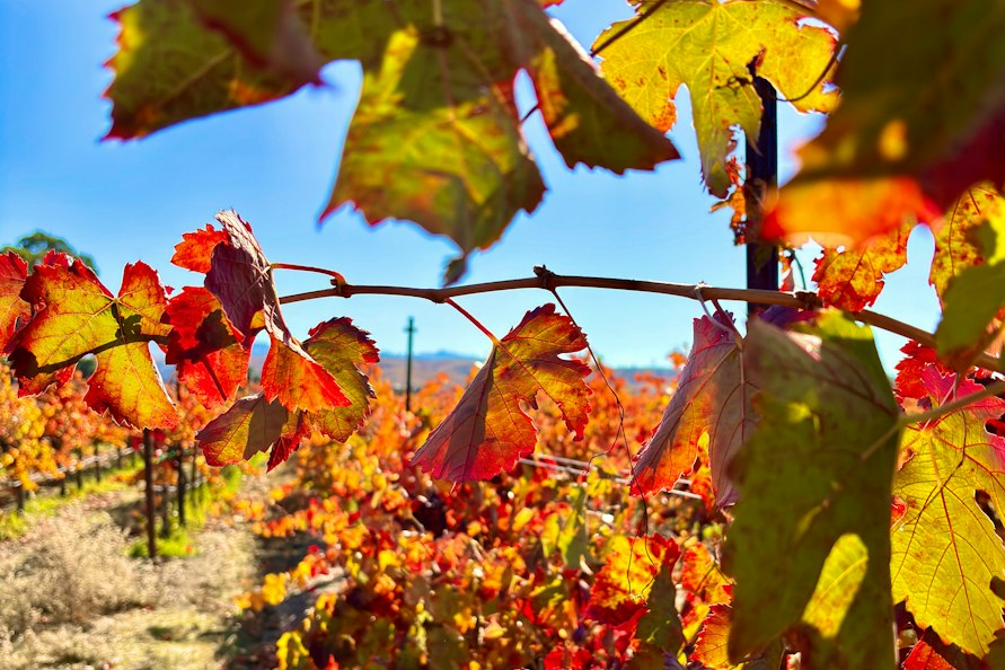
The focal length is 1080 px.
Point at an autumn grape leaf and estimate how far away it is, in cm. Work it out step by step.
Pixel: (410, 72)
Edge pixels: (121, 14), (671, 144)
Apparent size = sqrt((671 - 121)^2 + (144 - 14)^2) = 565 px
Real size ≈ 14.8 cm
Distance from the camera = focal length * real size / apparent size = 1080 * 14.8 / 565 = 28.3 cm
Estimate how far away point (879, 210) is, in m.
0.217
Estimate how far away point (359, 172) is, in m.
0.275
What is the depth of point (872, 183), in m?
0.214
